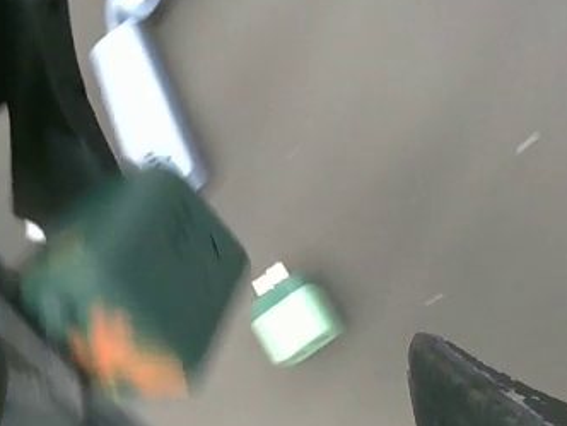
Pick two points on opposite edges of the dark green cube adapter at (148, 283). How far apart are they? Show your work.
Real size ~ 6.6 cm
Endpoints: (71, 353), (220, 220)
Apparent size = sqrt((220 - 71)**2 + (353 - 220)**2) = 200 px
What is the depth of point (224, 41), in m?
0.540
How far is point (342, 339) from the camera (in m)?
0.425
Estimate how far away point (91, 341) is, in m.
0.203
